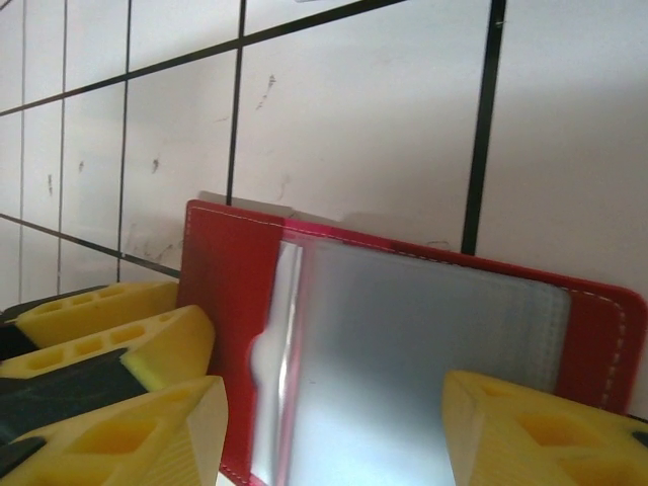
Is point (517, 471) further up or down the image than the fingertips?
down
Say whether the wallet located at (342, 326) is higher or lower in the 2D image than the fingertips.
higher
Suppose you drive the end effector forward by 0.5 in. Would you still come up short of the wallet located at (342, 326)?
yes
